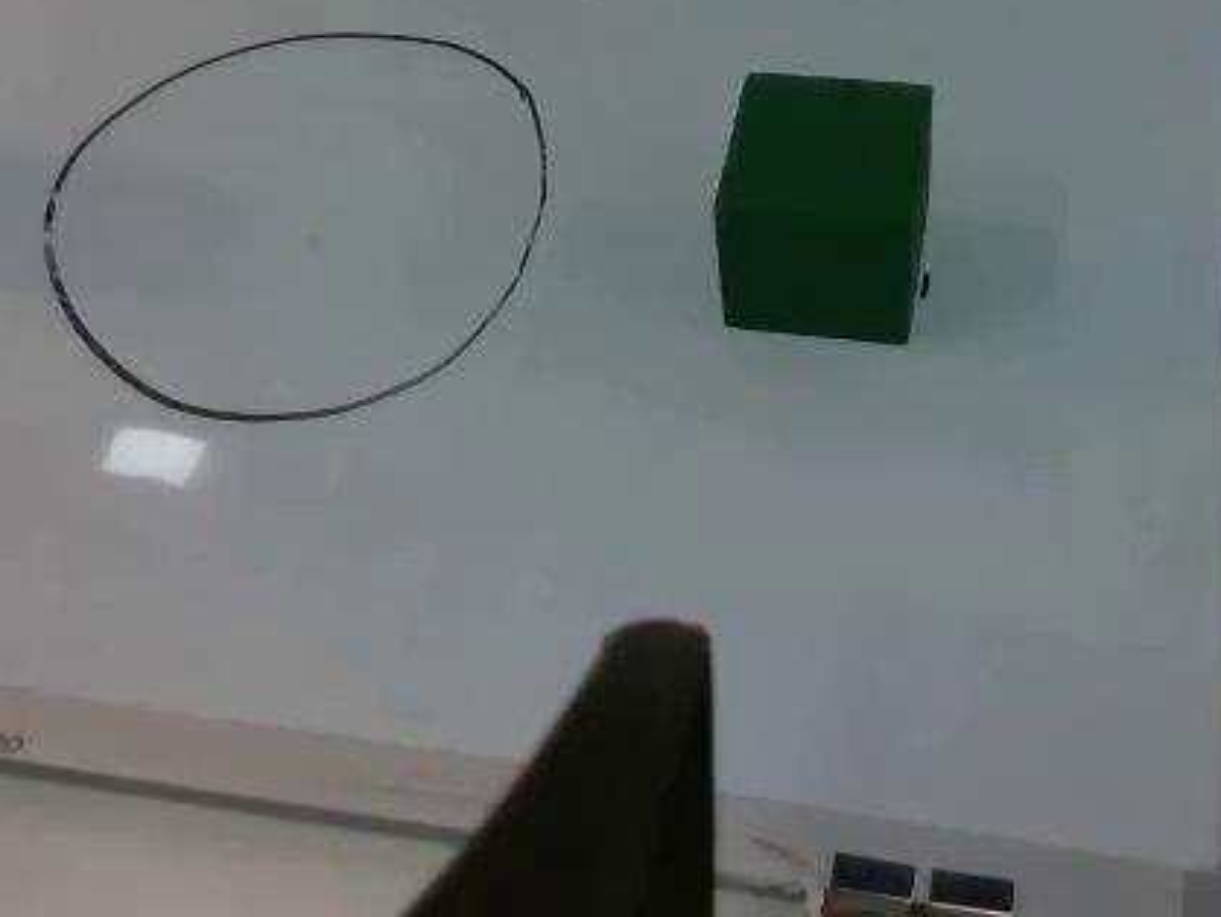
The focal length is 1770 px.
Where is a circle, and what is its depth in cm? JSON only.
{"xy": [287, 232], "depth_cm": 50.2}
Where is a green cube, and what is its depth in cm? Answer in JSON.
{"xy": [822, 208], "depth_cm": 42.6}
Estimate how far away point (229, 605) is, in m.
0.43
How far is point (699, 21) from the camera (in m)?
0.55
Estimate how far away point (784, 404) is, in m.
0.45
